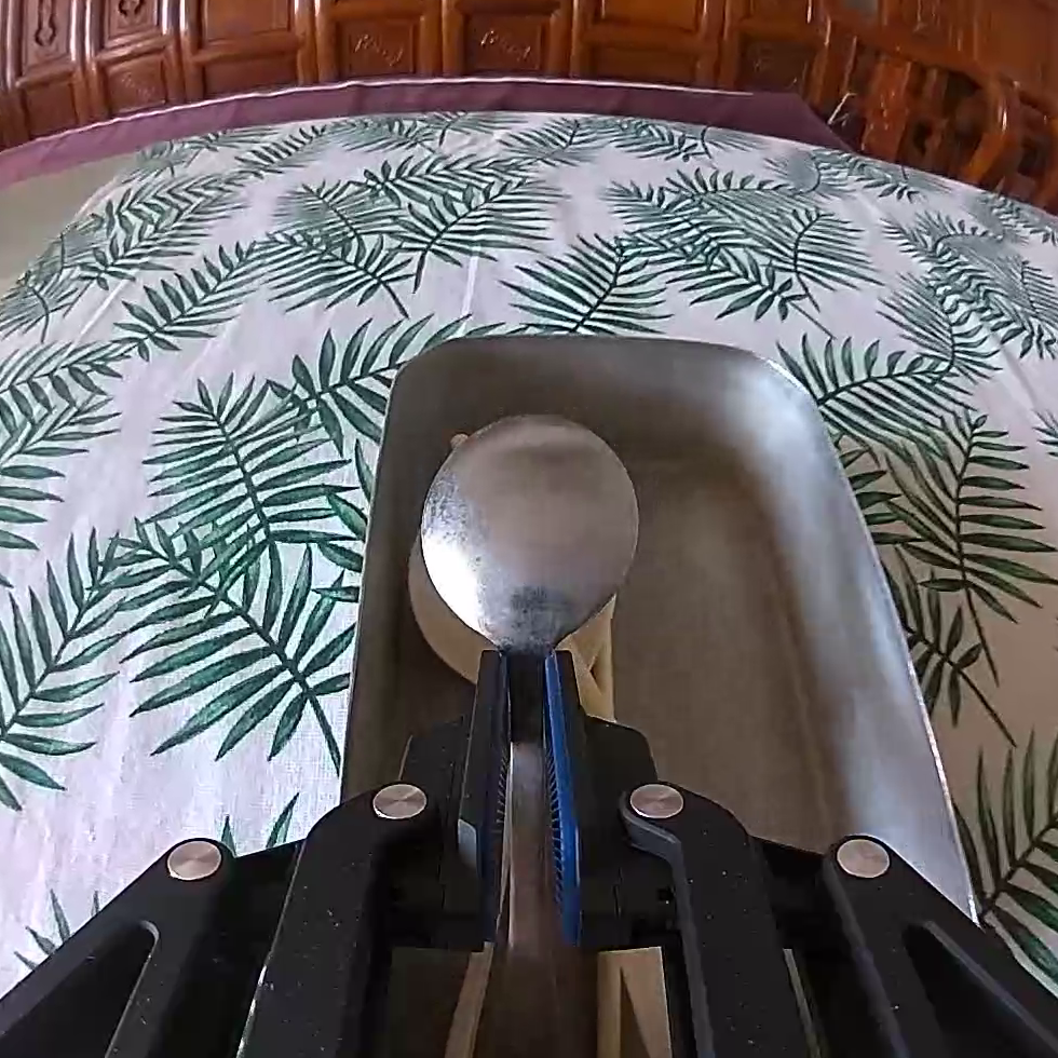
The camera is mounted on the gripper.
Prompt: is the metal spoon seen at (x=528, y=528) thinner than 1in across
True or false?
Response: False

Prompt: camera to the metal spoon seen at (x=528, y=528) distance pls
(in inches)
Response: From where the picture was taken, the metal spoon seen at (x=528, y=528) is about 5.1in away.

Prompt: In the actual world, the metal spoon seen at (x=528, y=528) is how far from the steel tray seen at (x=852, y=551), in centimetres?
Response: The real-world distance between the metal spoon seen at (x=528, y=528) and the steel tray seen at (x=852, y=551) is approximately 8.6cm.

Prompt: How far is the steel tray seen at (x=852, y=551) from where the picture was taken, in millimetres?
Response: From the viewpoint of this photo, the steel tray seen at (x=852, y=551) is 155mm away.

